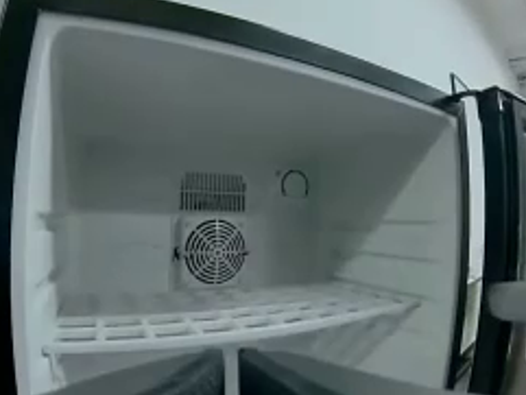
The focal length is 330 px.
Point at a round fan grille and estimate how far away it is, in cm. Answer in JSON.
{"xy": [214, 249], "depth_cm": 38.2}
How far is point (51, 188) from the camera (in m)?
0.194
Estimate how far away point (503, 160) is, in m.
0.247
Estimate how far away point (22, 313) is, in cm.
14.1
